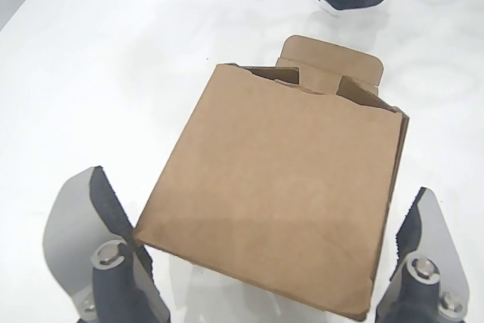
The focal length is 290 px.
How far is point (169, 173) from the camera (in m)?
0.10
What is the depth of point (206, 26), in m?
0.24
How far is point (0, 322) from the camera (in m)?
0.15
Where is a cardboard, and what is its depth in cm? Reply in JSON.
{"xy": [274, 190], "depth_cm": 9.8}
